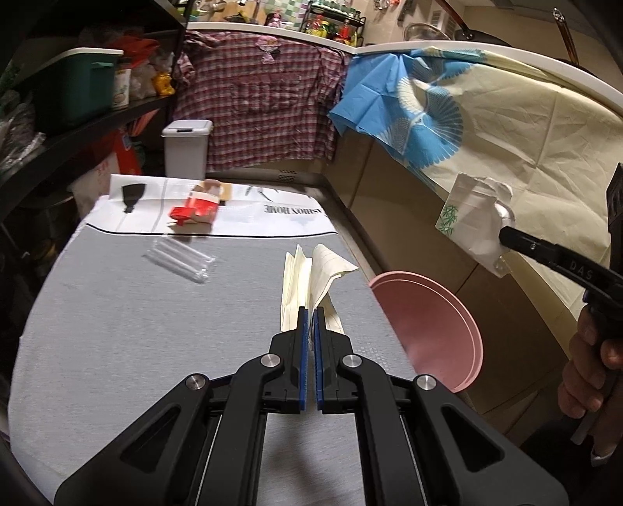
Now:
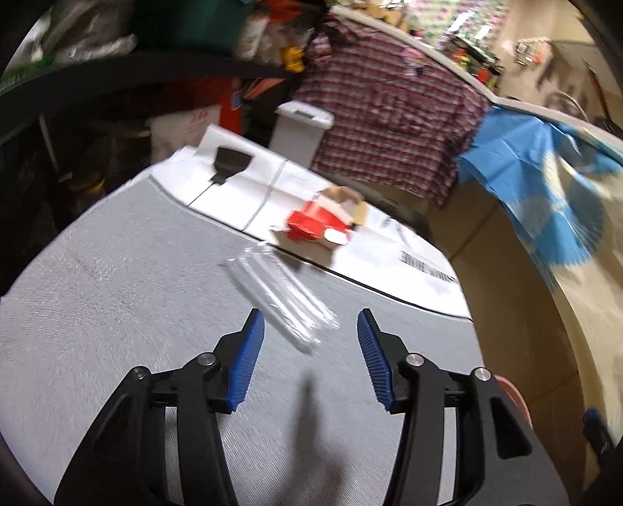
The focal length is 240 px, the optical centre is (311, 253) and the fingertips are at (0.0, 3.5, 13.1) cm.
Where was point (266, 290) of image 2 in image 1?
[172, 258]
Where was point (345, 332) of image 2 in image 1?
[226, 266]
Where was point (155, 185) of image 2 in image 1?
[93, 227]
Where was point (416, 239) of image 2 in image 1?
[278, 193]
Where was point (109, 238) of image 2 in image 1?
[77, 266]
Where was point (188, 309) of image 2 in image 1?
[133, 283]
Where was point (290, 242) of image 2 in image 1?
[181, 228]
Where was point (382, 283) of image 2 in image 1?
[251, 231]
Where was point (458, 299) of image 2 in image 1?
[323, 221]
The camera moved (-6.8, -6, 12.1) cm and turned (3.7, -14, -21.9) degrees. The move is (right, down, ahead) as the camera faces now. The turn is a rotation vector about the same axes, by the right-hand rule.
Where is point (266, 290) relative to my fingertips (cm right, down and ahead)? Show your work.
Same point in image 1: (172, 258)
Lens distortion: too large to triangulate
Depth by eye ≈ 19.4 cm
Right of the camera = (x − centre x) × depth ÷ focal length = (266 − 311) × 19.4 ÷ 240 = -3.6 cm
Down from the camera = (y − centre y) × depth ÷ focal length = (290 − 253) × 19.4 ÷ 240 = 3.0 cm
From the fingertips = (right, down, depth) − fingertips = (-3.6, 3.0, 19.4) − (0.0, 3.5, 13.1) = (-3.6, -0.5, 6.3) cm
Between the fingers? no
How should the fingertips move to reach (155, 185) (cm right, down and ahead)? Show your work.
Same point in image 1: (93, 227)
Lens distortion: too large to triangulate
Depth by eye ≈ 21.1 cm
Right of the camera ≈ -16.7 cm
Down from the camera ≈ -7.3 cm
From the fingertips = (right, down, depth) − fingertips = (-16.7, -7.3, 21.1) − (0.0, 3.5, 13.1) = (-16.7, -10.8, 8.0) cm
Between the fingers? no
